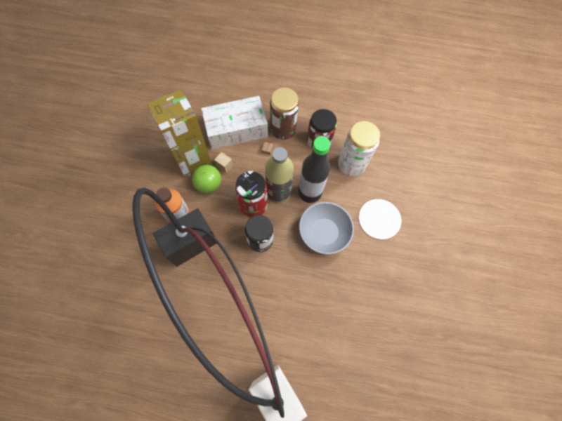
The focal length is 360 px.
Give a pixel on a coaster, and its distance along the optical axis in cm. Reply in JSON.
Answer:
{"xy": [379, 219], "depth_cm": 87.5}

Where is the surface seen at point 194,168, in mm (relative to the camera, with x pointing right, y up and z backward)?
(-213, 103, -891)

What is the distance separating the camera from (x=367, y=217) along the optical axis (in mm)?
875

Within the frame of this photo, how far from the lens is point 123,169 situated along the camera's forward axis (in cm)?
91.0

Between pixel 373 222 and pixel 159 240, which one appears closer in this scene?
pixel 159 240

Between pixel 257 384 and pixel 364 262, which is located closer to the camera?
pixel 257 384

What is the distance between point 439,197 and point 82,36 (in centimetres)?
110.3

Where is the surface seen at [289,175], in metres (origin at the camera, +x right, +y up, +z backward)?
(0.019, 0.075, -0.762)

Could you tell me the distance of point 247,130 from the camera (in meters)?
0.900

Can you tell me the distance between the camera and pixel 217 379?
20.90 inches

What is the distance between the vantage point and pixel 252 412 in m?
0.727

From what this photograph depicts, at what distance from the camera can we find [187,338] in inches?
20.28

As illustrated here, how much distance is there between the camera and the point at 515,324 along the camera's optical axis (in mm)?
799

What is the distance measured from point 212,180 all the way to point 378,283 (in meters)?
0.451

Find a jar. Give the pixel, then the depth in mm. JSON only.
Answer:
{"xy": [358, 148], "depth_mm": 798}

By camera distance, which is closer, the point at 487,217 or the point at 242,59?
the point at 487,217

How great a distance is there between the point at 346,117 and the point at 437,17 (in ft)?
1.584

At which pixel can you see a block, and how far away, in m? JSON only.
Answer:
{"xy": [223, 162], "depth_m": 0.886}

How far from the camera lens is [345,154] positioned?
84.9 centimetres

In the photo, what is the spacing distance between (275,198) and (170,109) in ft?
0.995
